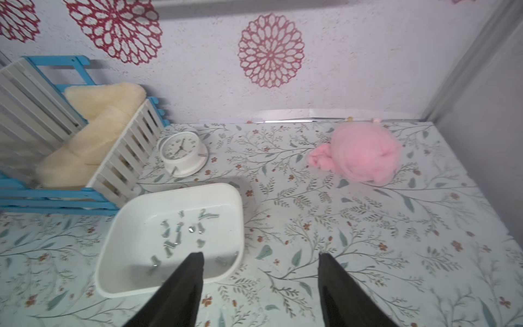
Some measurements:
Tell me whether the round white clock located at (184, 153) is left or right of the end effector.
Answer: Left, judging by the image.
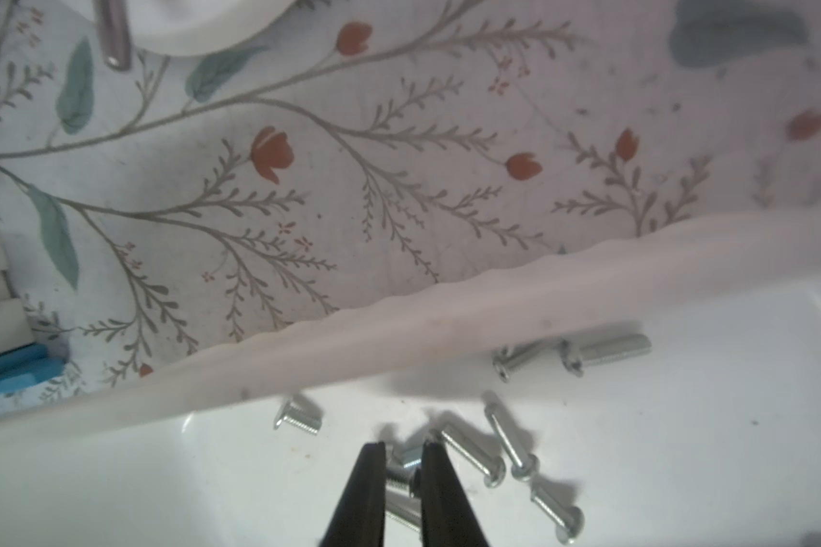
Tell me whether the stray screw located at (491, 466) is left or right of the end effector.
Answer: Right, judging by the image.
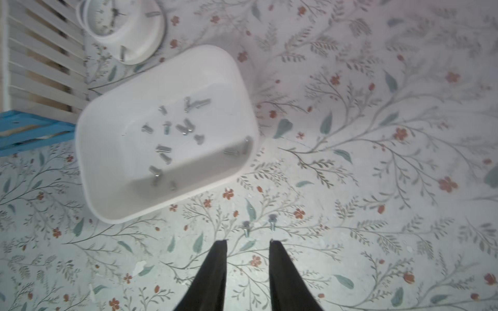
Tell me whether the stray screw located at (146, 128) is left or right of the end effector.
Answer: Left, judging by the image.
